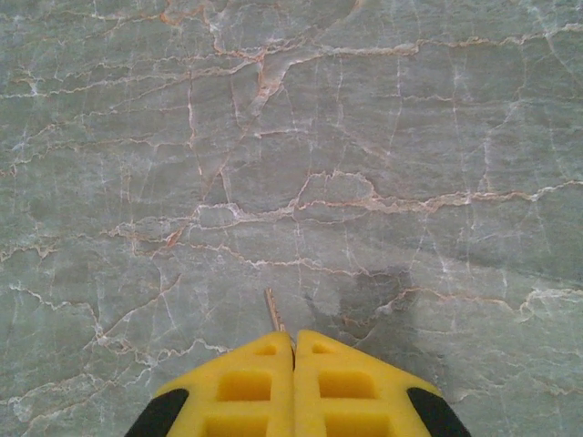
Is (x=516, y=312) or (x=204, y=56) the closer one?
(x=516, y=312)

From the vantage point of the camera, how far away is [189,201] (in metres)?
0.162

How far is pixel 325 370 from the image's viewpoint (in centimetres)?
7.2

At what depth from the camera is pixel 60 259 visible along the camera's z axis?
0.169 meters

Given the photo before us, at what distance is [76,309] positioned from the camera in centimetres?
16.1

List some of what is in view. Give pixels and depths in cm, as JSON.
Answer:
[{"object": "key", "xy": [271, 311], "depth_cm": 14.3}, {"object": "desk", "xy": [273, 137], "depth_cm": 16.0}]

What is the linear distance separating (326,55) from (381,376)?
142mm

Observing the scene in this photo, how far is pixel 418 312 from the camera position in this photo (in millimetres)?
132

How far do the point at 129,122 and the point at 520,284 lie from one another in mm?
187

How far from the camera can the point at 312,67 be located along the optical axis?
6.46 inches

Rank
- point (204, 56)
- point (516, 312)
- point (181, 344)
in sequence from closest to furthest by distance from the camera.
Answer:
point (516, 312) → point (181, 344) → point (204, 56)

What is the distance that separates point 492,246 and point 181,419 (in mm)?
120

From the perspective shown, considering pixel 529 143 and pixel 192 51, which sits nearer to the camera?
pixel 529 143

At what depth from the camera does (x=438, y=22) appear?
156 millimetres

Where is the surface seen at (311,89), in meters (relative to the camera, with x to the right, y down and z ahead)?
(0.007, -0.057, 0.162)

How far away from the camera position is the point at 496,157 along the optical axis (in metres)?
0.138

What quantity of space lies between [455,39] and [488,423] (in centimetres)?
15.1

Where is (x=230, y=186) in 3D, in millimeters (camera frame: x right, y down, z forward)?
(-29, -13, 159)
